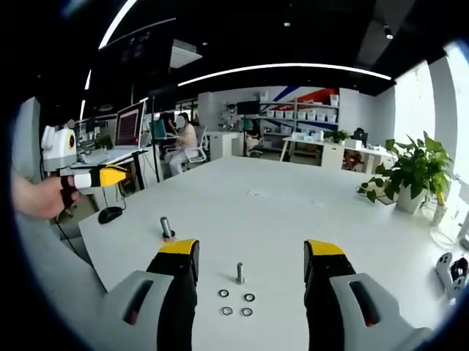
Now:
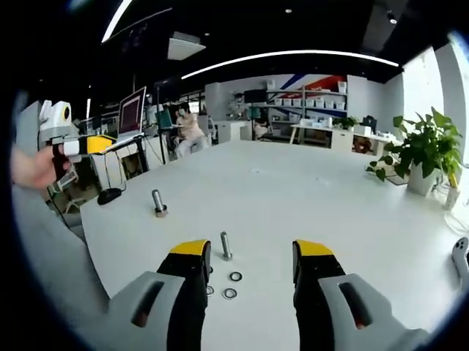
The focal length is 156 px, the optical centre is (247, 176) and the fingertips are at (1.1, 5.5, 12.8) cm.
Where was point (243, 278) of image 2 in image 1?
[256, 299]
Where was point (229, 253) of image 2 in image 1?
[242, 278]
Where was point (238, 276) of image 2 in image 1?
[251, 297]
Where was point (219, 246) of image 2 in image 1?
[233, 272]
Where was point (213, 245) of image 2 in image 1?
[226, 271]
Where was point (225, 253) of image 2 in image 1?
[238, 278]
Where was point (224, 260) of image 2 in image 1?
[237, 284]
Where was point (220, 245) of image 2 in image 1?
[234, 272]
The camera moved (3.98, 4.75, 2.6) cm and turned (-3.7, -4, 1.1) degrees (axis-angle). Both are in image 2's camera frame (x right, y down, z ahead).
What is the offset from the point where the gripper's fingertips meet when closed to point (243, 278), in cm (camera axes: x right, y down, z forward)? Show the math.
In image 1: (256, 299)
Lens distortion: too large to triangulate
Estimated depth ≈ 19.0 cm
Right of the camera ≈ -0.5 cm
Down from the camera ≈ 14.9 cm
Offset = (right, down, depth) - fingertips = (-0.5, 14.9, 19.0) - (1.1, 5.5, 12.8) = (-1.6, 9.4, 6.2) cm
Is that point where the fingertips would close? no
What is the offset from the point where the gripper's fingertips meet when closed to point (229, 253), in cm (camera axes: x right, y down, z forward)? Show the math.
In image 1: (242, 278)
Lens distortion: large, but it has little effect on this depth
Without the rotation = (242, 278) rotated by (3.7, 4, -1.1) degrees = (255, 264)
Parallax in x = 255 - 229 = 26 px
Pixels from centre = 255 - 247 = 8 px
Depth = (focal length × move right - pixels from centre × move ahead) / parallax = (156 × 3.98 - 8 × 2.6) / 26 = (620.88 - 20.8) / 26 = 600.08 / 26 = 23.1 cm
Right of the camera ≈ -2.8 cm
Down from the camera ≈ 12.6 cm
Offset = (right, down, depth) - fingertips = (-2.8, 12.6, 23.1) - (1.1, 5.5, 12.8) = (-3.9, 7.1, 10.3) cm
Is that point where the fingertips would close? no
